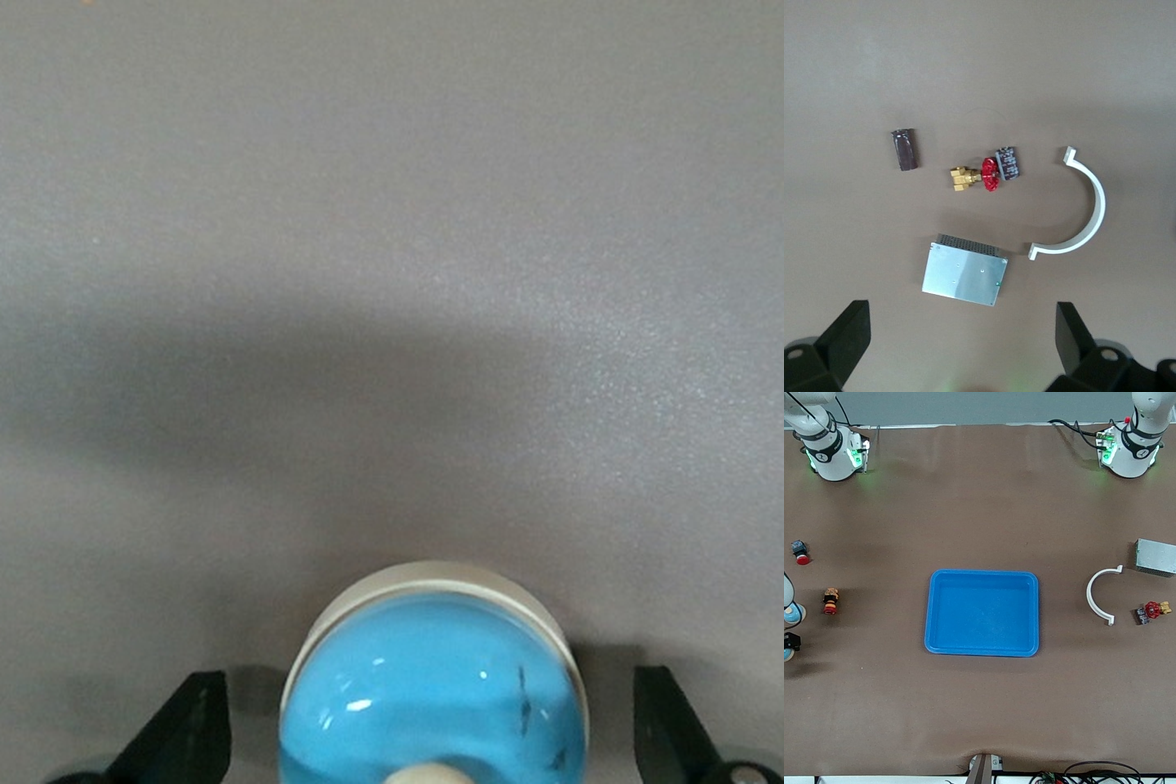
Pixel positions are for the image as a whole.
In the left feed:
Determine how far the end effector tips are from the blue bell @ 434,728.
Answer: The straight-line distance between the gripper tips and the blue bell @ 434,728 is 4.6 cm.
